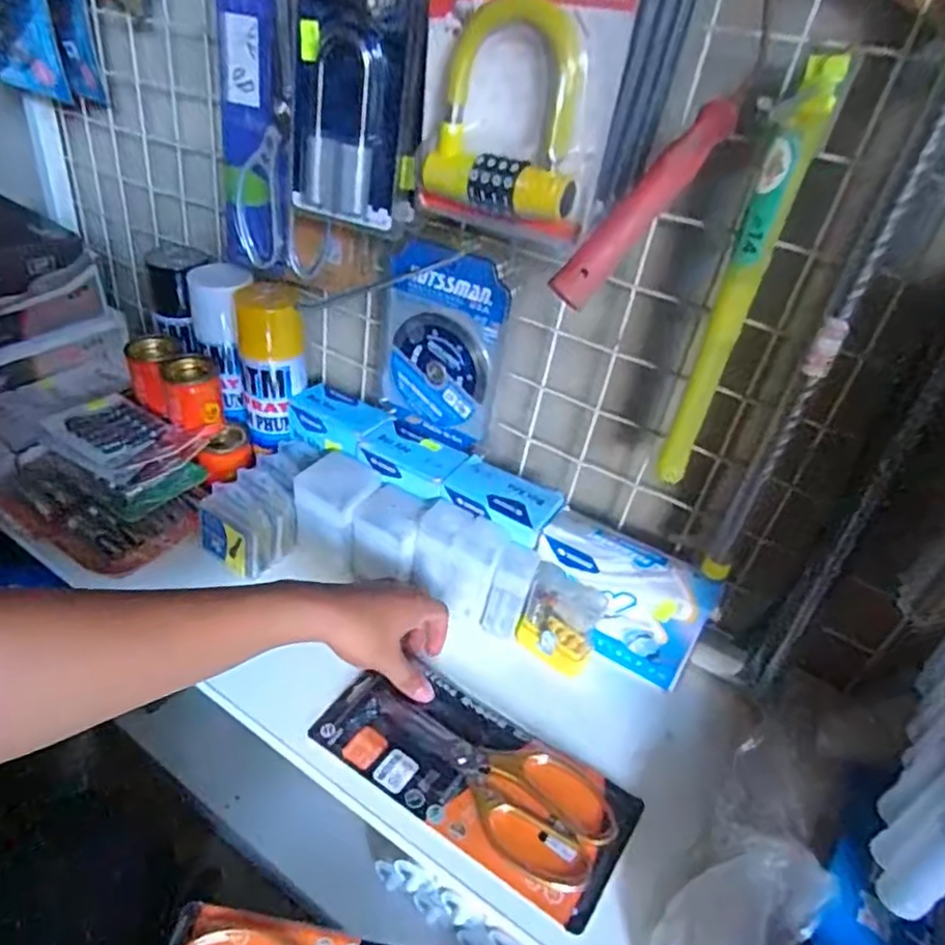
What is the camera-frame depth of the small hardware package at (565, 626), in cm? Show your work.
Edge pixels: (576, 579), (544, 663)
Real size across the line of sight ≈ 7.5 cm
Apparent size = √((576 - 544)² + (663 - 579)²) = 90 px
Focal length ≈ 680 px
Distance from the camera = focal length · real size / apparent size = 680 · 7.5 / 90 = 56.7 cm
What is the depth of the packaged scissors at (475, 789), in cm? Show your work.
Edge pixels: (353, 680), (611, 871)
Real size across the line of sight ≈ 23.9 cm
Apparent size = √((611 - 353)² + (871 - 680)²) = 321 px
Distance from the camera = focal length · real size / apparent size = 680 · 23.9 / 321 = 50.6 cm
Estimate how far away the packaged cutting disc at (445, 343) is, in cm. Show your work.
Edge pixels: (487, 256), (451, 443)
Real size across the line of sight ≈ 16.9 cm
Apparent size = √((487 - 451)² + (443 - 256)²) = 190 px
Distance from the camera = focal length · real size / apparent size = 680 · 16.9 / 190 = 60.5 cm
